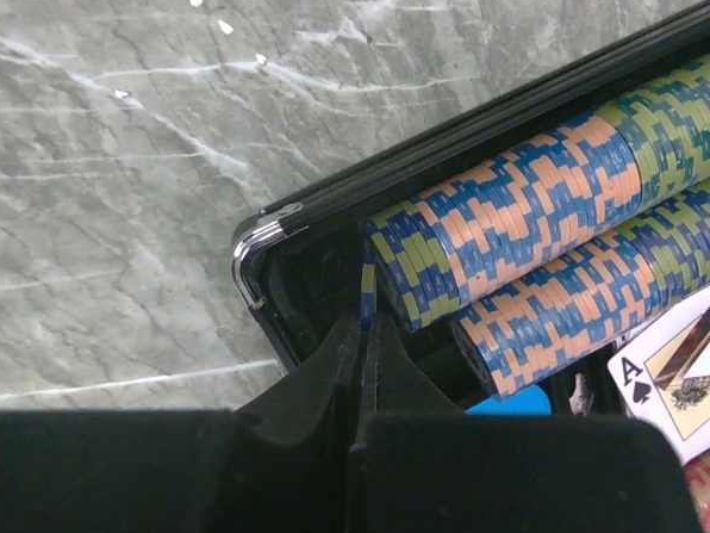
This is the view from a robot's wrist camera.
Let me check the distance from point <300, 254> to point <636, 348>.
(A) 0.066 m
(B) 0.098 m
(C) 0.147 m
C

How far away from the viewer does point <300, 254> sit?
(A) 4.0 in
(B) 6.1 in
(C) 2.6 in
B

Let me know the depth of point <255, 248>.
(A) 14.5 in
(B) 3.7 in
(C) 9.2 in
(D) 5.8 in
D

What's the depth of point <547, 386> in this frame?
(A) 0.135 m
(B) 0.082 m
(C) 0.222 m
C

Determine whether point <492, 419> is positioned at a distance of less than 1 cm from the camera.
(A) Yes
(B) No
B

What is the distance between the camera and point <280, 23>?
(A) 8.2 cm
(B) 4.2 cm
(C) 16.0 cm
C

